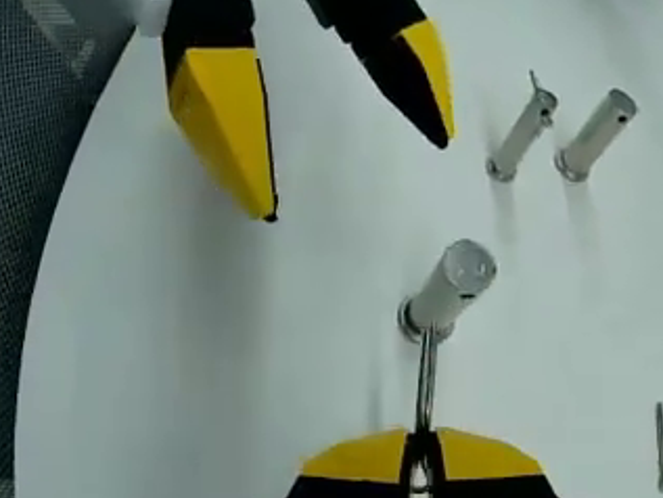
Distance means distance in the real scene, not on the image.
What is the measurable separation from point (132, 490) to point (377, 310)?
0.140 metres

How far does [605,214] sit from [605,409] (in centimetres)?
12.0

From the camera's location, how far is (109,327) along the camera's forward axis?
0.189 meters

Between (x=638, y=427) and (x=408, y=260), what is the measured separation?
0.505 ft

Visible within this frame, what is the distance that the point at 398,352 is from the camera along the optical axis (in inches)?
7.60

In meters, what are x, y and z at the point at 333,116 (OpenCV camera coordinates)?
(0.000, -0.077, 0.250)

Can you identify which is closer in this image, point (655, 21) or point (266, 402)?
point (266, 402)

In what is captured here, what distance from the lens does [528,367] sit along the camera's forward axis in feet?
0.629

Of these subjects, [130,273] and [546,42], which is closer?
[130,273]

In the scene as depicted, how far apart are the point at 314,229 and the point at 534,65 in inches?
8.52

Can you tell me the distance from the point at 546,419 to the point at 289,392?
120 mm

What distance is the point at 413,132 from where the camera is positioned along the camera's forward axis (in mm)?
249

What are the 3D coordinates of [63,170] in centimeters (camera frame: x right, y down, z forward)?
(-18.0, -4.9, 25.3)

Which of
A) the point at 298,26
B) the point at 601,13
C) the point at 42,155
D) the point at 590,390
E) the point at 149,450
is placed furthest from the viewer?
the point at 601,13

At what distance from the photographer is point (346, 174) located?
0.232 metres

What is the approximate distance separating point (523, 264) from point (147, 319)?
0.189 meters

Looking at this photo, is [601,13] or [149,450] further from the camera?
[601,13]

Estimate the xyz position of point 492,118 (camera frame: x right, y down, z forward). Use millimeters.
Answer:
(101, -83, 260)

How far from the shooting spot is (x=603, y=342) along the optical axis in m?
0.198

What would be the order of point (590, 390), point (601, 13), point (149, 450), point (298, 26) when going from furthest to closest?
point (601, 13)
point (298, 26)
point (590, 390)
point (149, 450)

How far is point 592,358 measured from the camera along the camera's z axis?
0.194m

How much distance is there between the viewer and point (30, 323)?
0.186 m

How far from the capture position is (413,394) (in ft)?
0.607
